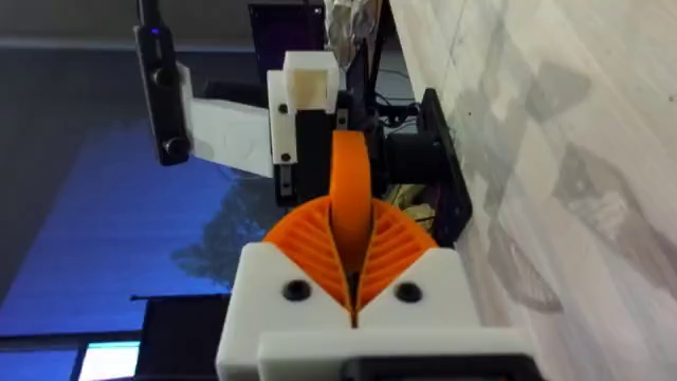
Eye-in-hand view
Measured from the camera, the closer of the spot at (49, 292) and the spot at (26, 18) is the spot at (49, 292).
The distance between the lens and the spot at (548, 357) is 28 cm.
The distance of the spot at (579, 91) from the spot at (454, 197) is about 19 cm.
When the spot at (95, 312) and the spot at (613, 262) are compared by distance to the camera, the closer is the spot at (613, 262).
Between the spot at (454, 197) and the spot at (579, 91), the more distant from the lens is the spot at (454, 197).
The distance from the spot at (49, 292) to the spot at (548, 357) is 233 cm.
